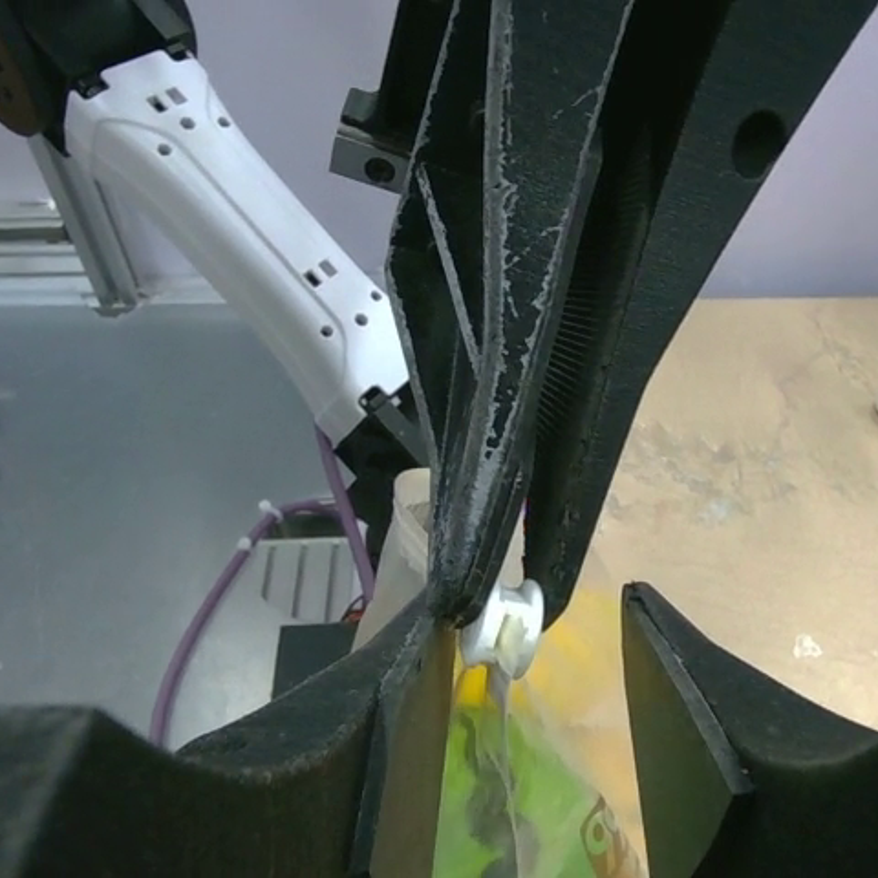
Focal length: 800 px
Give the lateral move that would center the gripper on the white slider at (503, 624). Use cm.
0.5 centimetres left

